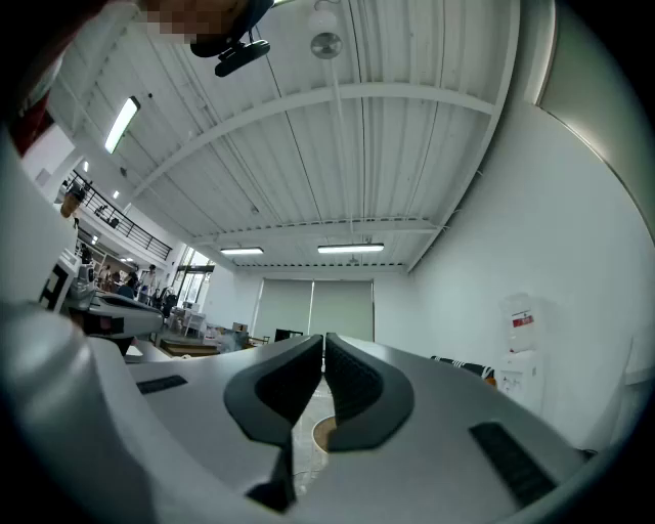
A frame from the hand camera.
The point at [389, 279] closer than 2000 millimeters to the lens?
No
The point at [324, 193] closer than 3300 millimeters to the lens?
Yes
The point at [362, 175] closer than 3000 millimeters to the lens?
Yes
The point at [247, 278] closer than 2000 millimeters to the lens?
No
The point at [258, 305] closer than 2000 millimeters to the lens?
No
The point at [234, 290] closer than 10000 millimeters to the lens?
Yes
